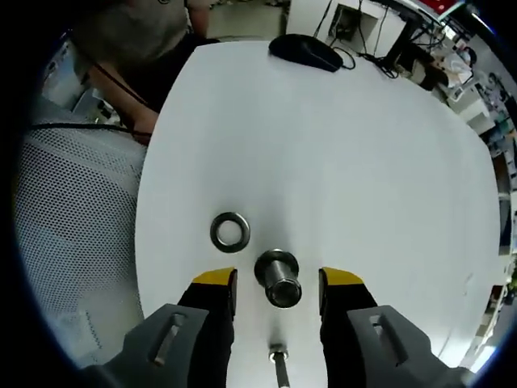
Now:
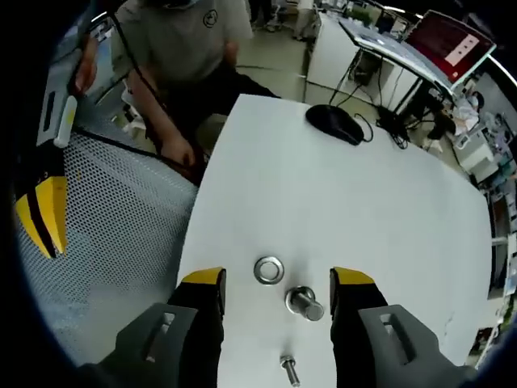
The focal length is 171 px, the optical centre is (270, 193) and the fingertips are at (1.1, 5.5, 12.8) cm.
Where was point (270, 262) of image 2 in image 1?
[230, 220]
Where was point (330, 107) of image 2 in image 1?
[301, 36]
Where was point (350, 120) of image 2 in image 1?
[325, 48]
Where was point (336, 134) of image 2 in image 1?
[309, 62]
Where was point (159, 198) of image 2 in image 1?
[110, 169]
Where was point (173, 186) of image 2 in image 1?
[122, 152]
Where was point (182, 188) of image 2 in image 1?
[129, 152]
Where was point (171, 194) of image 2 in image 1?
[120, 161]
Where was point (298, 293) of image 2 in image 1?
[271, 264]
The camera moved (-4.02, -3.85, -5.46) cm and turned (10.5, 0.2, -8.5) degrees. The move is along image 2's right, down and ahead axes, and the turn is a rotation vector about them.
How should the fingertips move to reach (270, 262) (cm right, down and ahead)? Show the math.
Match in image 1: (230, 220)
Lens distortion: small
With the camera's turn undone = (230, 220) rotated by (-10.5, -0.2, 8.5) degrees = (221, 247)
Shift in x = 221 − 270 = -49 px
Pixels from centre = 221 − 270 = -49 px
Depth = (focal length × move right − pixels from centre × move ahead) / shift = (171 × (-4.02) − (-49) × (-5.46)) / (-49) = (-687.42 − 267.54) / (-49) = -954.96 / (-49) = 19.5 cm
Right of the camera ≈ -0.1 cm
Down from the camera ≈ 8.3 cm
From the fingertips = (right, down, depth) − fingertips = (-0.1, 8.3, 19.5) − (1.1, 5.5, 12.8) = (-1.2, 2.8, 6.7) cm
If I closed now, would that point be between the fingertips? no
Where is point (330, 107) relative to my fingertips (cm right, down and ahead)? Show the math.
Match in image 1: (301, 36)
Lens distortion: too large to triangulate
Depth ≈ 26.6 cm
Right of the camera ≈ 10.8 cm
Down from the camera ≈ -15.4 cm
From the fingertips = (right, down, depth) − fingertips = (10.8, -15.4, 26.6) − (1.1, 5.5, 12.8) = (9.7, -20.9, 13.8) cm
If I closed now, would that point be between the fingertips? no
